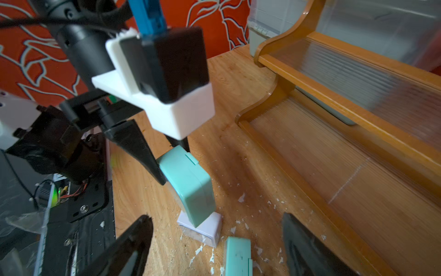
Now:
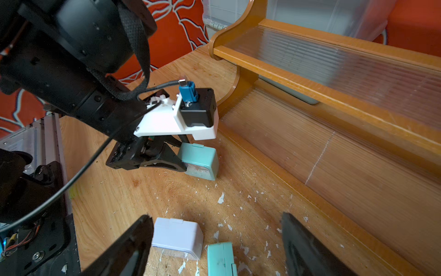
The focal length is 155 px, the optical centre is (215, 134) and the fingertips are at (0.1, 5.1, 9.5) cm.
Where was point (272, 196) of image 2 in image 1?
[293, 207]
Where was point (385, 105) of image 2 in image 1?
[433, 143]
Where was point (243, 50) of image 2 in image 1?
[285, 60]
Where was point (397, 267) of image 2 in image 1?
out of view
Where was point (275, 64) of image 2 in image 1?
[315, 78]
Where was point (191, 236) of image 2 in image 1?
[215, 224]
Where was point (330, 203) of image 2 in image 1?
[353, 228]
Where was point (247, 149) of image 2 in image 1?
[273, 157]
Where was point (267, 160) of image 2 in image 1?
[292, 171]
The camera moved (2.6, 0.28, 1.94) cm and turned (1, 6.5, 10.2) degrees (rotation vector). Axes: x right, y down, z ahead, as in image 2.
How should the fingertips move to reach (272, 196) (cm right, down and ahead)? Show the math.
Same point in image 1: (293, 207)
Lens distortion: small, but non-square pixels can throw off triangulation
Estimated depth ~ 27.0 cm
Right of the camera ~ 10.0 cm
Down from the camera ~ 10.0 cm
From the fingertips = (right, down, depth) - fingertips = (10.0, 10.0, 27.0) - (0.1, 5.1, 9.5) = (9.9, 4.9, 17.5) cm
Between the fingers? no
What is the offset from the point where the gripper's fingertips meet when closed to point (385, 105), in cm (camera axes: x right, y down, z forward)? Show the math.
Same point in image 1: (433, 143)
Lens distortion: small
Corrected for the turn = (433, 143) rotated by (-1, -6.5, -10.2) degrees = (386, 112)
Parallax in y = 112 - 105 = 7 px, too small to triangulate
Estimated depth ~ 16.7 cm
Right of the camera ~ 18.5 cm
Down from the camera ~ -2.9 cm
From the fingertips = (right, down, depth) - fingertips = (18.5, -2.9, 16.7) - (0.1, 5.1, 9.5) = (18.4, -8.0, 7.2) cm
Between the fingers? no
